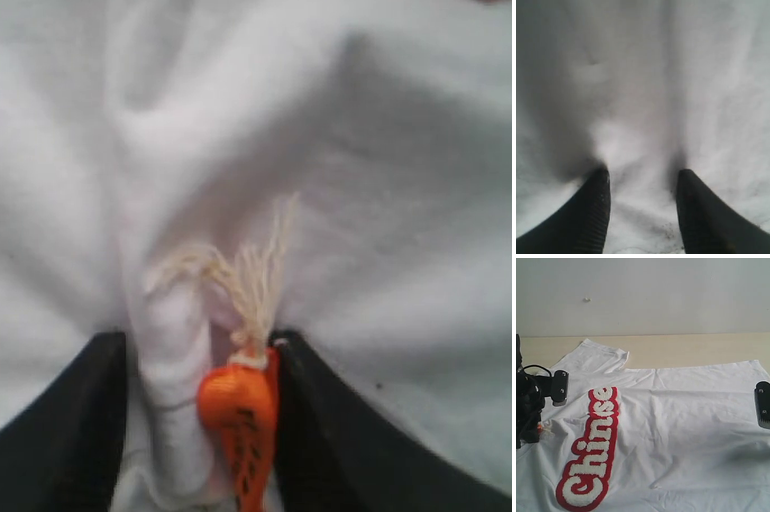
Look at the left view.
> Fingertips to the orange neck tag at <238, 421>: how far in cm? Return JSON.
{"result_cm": 2.0}
